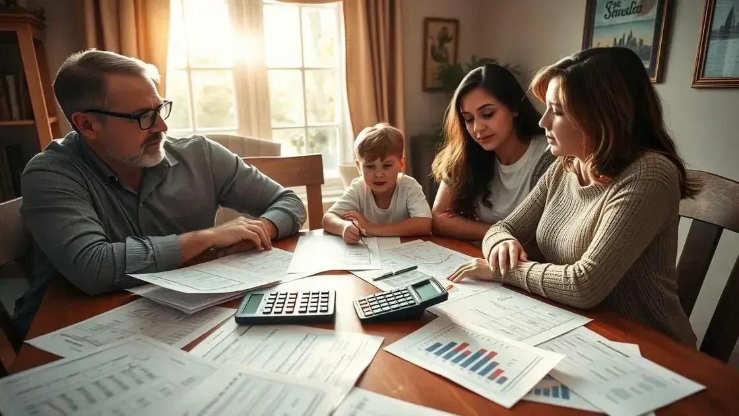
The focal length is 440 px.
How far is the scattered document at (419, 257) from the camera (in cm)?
118.4
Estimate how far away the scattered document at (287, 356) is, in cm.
72.8
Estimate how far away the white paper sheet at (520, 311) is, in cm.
84.2
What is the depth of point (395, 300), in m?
0.83
